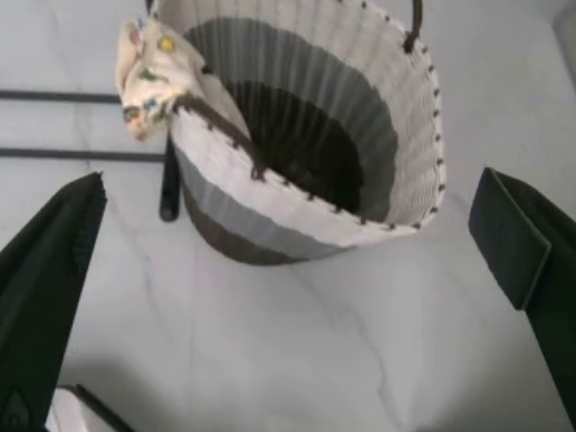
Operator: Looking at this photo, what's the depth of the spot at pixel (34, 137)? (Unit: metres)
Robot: 1.053
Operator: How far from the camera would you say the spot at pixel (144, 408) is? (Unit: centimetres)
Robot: 91.3
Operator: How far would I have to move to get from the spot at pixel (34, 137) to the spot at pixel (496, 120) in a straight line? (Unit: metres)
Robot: 1.076
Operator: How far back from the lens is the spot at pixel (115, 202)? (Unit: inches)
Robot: 40.3
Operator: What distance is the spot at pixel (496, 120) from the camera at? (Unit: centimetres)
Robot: 124.3
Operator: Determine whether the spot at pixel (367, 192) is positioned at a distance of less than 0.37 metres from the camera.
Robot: no
